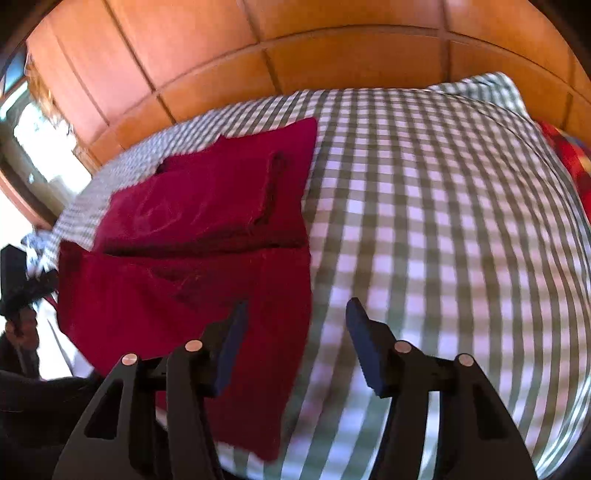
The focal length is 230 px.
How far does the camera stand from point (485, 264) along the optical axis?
0.145 metres

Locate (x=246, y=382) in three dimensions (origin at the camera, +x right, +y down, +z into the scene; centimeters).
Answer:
(-3.4, 9.7, 13.6)

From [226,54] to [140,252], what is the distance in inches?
19.59

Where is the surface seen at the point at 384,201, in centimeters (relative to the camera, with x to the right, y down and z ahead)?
(8.7, -4.2, 20.5)

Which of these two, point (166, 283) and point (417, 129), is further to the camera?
point (417, 129)

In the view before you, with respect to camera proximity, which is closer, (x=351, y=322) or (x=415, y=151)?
(x=351, y=322)

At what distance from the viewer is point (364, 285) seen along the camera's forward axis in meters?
0.167

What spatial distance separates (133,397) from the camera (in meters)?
0.045

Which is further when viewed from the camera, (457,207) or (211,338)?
(457,207)

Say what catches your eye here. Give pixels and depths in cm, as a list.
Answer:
- checked bedcover (425, 222): 18.3 cm

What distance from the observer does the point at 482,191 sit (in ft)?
0.595

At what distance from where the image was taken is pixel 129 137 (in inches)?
26.77

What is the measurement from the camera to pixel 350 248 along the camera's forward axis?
0.614 feet

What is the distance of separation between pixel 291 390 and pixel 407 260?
0.134 metres

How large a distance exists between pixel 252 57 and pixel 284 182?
1.352 ft

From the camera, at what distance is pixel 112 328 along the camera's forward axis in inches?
7.17

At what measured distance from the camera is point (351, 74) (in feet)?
1.247

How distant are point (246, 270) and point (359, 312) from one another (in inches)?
4.60
